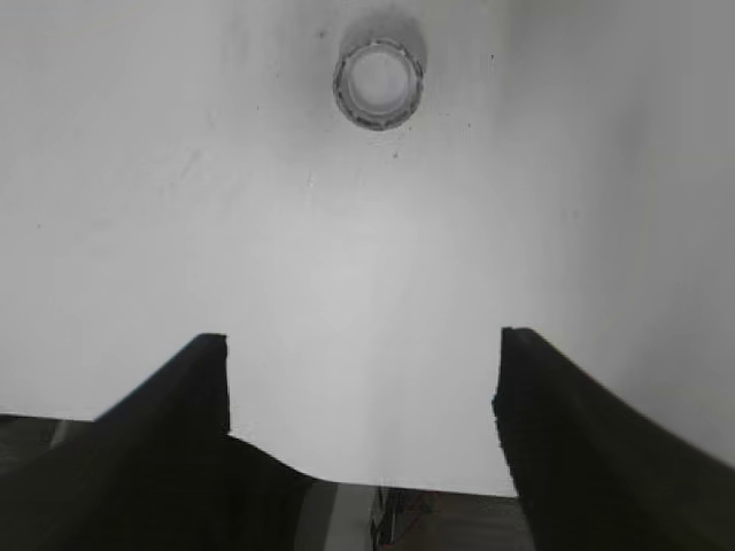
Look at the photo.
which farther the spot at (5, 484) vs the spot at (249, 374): the spot at (249, 374)
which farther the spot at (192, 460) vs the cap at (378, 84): the cap at (378, 84)
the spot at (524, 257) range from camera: 0.22 meters
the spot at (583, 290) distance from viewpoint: 0.22 meters
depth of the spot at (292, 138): 0.20 meters
